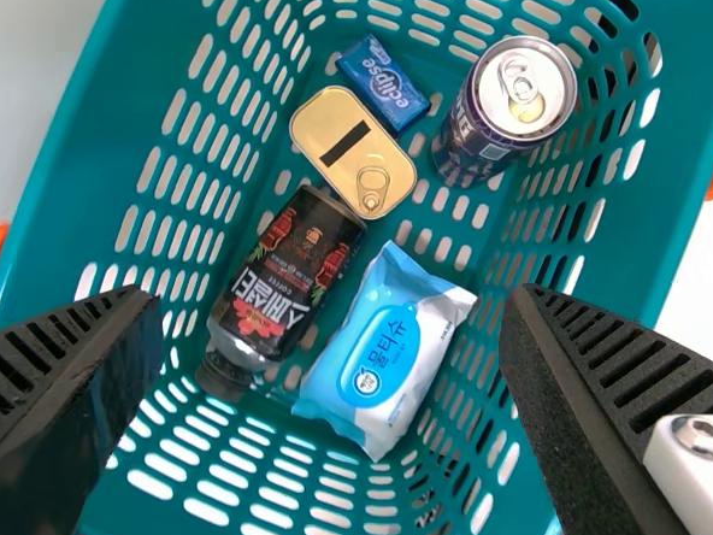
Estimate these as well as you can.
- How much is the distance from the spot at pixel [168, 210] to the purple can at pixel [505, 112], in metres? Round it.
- 0.20 metres
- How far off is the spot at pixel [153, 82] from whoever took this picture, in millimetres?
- 225 millimetres
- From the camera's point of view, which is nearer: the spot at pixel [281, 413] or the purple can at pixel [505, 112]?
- The purple can at pixel [505, 112]
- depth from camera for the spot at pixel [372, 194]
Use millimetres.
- 344 millimetres
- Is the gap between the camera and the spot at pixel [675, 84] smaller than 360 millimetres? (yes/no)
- Yes
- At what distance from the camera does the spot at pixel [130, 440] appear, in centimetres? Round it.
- 28 centimetres
